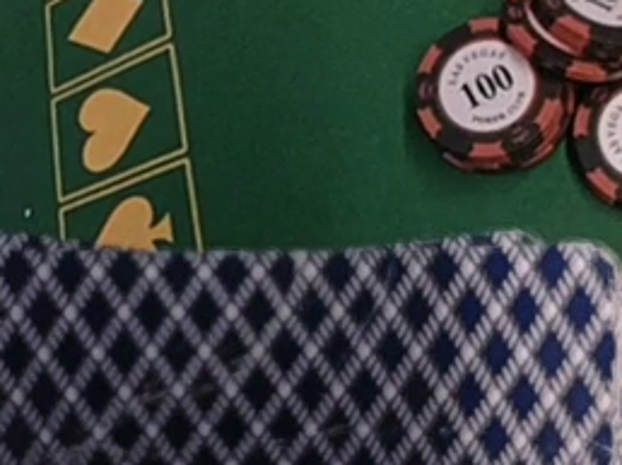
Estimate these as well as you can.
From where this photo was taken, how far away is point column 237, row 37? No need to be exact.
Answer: 11 in
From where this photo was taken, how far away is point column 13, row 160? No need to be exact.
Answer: 12 in
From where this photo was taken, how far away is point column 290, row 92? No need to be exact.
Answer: 10 in
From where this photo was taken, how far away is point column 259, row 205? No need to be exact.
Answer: 10 in
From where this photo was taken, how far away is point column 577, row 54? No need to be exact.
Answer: 8 in
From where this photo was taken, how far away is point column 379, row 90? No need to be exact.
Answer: 10 in
